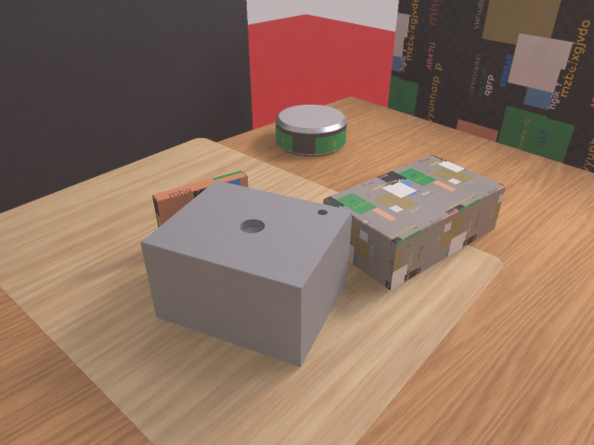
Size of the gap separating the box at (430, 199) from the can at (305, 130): 4.9 inches
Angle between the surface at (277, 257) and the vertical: 90 deg
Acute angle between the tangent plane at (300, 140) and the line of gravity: 0 deg
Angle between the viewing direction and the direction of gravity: 57 deg
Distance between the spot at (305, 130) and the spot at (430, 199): 7.8 inches
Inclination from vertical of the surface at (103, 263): 90 deg
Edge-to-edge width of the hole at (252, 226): 0.7 inches
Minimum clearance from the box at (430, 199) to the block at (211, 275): 0.7 inches
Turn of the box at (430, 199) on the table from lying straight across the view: 38 deg
